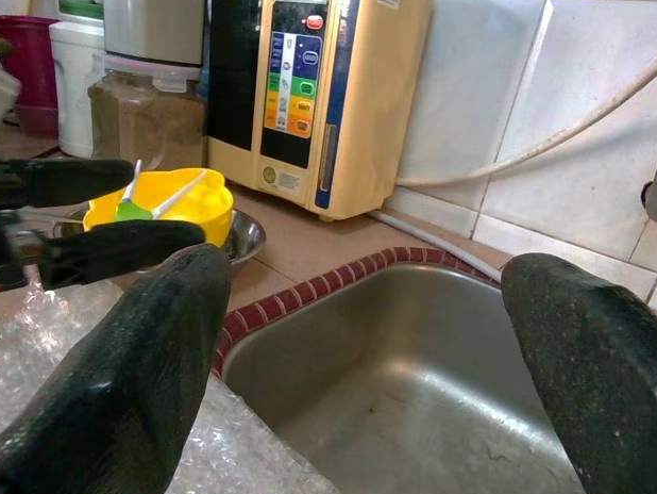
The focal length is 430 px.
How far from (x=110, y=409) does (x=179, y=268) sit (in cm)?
3.0

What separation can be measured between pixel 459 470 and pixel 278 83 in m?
0.420

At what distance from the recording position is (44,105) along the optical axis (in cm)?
60.6

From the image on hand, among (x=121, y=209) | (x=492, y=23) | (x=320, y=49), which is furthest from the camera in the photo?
(x=492, y=23)

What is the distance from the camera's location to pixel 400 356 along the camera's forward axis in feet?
1.567

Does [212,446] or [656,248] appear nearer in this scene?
[212,446]

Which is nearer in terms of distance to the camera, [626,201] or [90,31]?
[626,201]

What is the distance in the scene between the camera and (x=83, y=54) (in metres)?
0.508

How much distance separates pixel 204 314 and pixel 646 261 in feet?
1.576

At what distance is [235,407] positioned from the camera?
175 millimetres

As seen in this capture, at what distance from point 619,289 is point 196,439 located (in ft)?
0.484

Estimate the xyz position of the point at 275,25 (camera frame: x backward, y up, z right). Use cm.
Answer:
(-43.1, 22.7, -5.4)

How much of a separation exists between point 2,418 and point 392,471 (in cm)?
32.0

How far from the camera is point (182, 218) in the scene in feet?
1.143

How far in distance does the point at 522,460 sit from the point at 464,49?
1.449ft

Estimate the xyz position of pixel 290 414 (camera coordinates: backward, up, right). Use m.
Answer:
(-0.377, -0.147, -0.034)

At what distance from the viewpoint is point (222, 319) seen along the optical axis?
0.314 feet

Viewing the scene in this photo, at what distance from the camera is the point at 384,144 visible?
46.8cm

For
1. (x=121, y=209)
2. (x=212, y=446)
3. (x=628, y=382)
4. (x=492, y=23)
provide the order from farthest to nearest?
(x=492, y=23)
(x=121, y=209)
(x=212, y=446)
(x=628, y=382)

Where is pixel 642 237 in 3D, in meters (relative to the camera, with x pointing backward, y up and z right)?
(-0.420, 0.009, 0.310)

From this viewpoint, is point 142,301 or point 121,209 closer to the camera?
point 142,301

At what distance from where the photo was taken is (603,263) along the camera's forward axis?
0.444 meters

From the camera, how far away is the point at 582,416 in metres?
0.073
